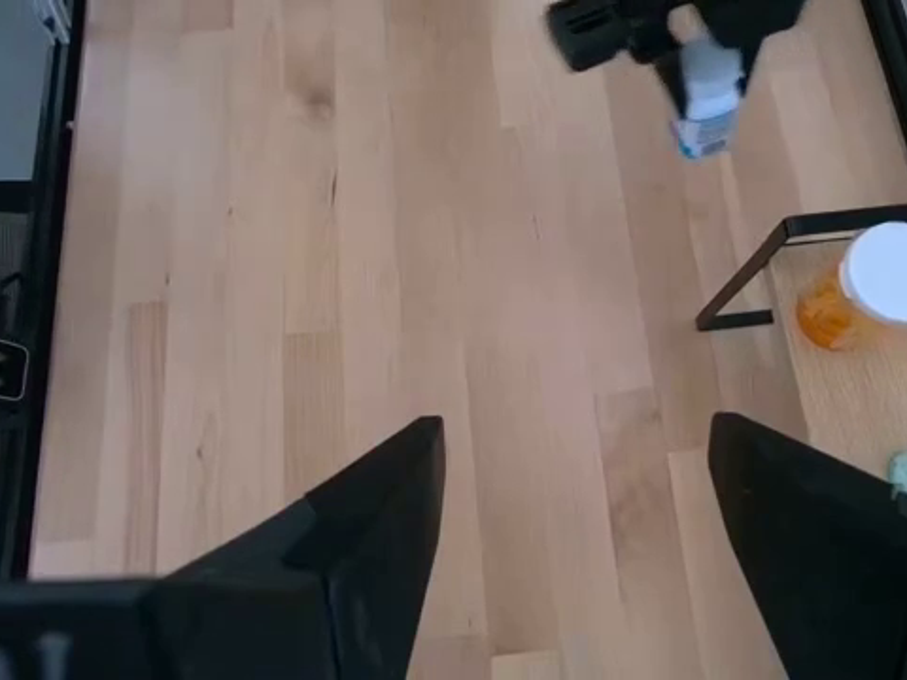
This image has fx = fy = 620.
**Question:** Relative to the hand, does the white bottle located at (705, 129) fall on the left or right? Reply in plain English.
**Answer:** Right, that's it.

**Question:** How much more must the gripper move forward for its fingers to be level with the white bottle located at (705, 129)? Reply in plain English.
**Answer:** Looks like 0.353 m.

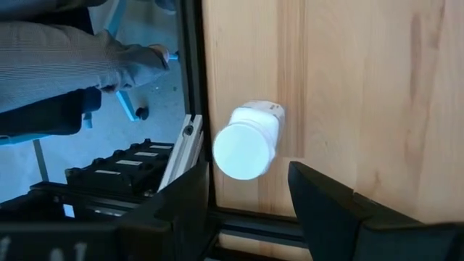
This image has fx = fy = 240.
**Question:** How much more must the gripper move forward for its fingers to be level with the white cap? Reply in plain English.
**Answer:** Looks like 0.043 m.

